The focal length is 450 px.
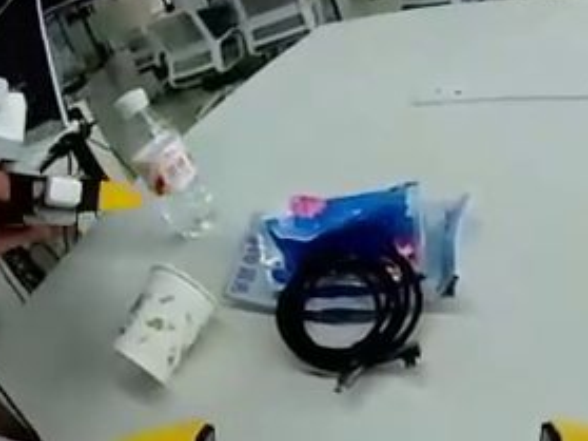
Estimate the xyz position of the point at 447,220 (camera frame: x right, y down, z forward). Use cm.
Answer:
(12.2, 0.0, 34.0)

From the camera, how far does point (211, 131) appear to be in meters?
0.783

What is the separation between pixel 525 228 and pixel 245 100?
65.6cm

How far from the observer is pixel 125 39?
203.50 inches

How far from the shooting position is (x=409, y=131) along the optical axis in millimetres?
522

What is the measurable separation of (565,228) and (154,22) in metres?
3.349

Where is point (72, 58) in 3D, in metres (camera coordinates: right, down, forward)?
(-3.052, -2.145, 5.191)

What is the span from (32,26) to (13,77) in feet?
0.387

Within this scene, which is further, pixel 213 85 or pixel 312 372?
pixel 213 85

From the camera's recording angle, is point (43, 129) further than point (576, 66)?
Yes

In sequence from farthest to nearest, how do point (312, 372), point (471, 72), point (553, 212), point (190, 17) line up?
point (190, 17)
point (471, 72)
point (553, 212)
point (312, 372)

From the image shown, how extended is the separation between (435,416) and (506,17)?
85.3cm

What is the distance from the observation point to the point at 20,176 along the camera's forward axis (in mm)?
307

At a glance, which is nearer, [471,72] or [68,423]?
[68,423]

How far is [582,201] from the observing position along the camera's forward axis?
32.2 centimetres

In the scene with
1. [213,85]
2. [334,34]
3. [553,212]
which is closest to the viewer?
[553,212]

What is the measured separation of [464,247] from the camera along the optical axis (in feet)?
1.104

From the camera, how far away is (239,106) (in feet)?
2.745

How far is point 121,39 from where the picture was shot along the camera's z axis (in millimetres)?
5268

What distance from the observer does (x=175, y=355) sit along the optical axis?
33.3 centimetres

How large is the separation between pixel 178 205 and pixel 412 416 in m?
0.334

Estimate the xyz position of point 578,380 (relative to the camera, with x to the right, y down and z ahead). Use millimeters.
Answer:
(165, 96, 211)

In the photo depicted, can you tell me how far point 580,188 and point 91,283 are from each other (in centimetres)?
55.0
